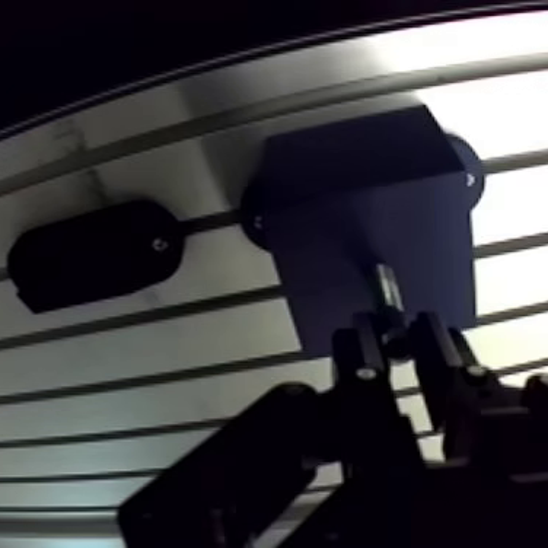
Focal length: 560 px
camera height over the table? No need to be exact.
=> approx. 24cm
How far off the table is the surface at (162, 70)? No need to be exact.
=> approx. 0cm
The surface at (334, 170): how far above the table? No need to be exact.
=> approx. 5cm
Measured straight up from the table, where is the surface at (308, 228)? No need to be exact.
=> approx. 7cm
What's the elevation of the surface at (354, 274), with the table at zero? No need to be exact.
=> approx. 7cm
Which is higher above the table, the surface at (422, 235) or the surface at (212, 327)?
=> the surface at (422, 235)
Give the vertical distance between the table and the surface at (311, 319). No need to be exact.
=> approx. 7cm
